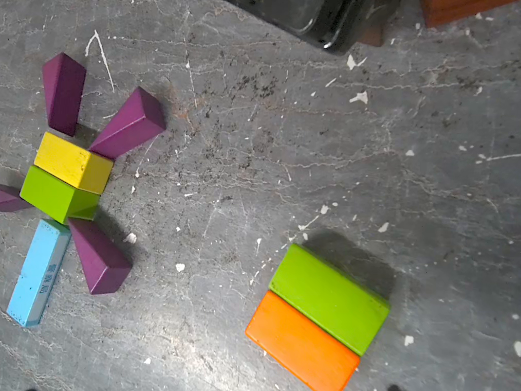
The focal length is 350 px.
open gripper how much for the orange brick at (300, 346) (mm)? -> 29
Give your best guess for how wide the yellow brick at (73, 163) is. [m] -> 0.030
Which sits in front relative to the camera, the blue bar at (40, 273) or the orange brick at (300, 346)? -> orange brick
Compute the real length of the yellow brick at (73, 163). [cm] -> 6.5
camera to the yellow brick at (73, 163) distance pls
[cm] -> 28.1
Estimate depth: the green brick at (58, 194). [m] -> 0.283
